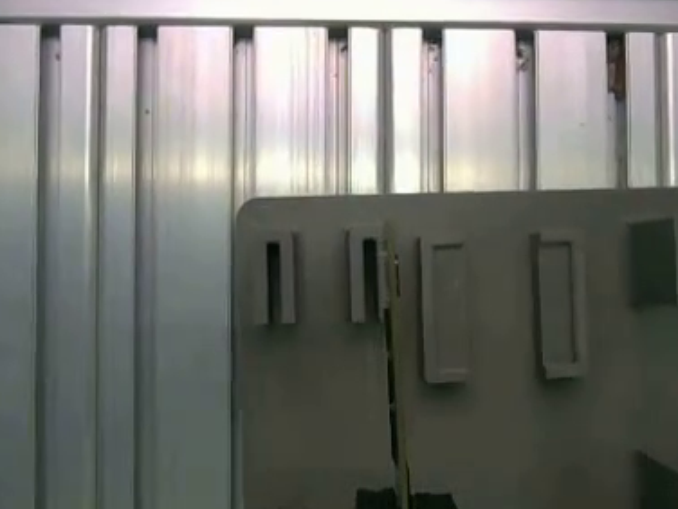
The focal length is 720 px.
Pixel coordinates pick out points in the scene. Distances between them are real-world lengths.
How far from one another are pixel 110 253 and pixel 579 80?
0.686 ft

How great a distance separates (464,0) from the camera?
0.299 metres

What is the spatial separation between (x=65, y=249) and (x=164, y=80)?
0.081 meters

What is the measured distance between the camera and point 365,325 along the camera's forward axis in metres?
0.286

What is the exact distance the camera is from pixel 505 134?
29.9 cm

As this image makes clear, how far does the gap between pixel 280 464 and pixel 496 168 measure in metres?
0.150

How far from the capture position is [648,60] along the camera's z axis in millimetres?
301

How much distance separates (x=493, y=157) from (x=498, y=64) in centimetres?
4.0

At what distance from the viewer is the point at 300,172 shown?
0.297 metres

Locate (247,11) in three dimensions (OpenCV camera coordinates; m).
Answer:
(-0.038, -0.101, 0.298)

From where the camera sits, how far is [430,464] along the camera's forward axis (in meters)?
0.285

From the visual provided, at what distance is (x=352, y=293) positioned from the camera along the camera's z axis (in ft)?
0.913

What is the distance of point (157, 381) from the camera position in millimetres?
294

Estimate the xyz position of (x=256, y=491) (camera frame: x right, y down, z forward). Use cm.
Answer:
(-3.3, 9.4, 28.6)

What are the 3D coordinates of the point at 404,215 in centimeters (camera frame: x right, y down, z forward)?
(2.7, -1.6, 28.8)

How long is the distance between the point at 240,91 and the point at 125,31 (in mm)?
53

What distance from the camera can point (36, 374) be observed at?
29.4cm

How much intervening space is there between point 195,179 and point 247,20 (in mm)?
70
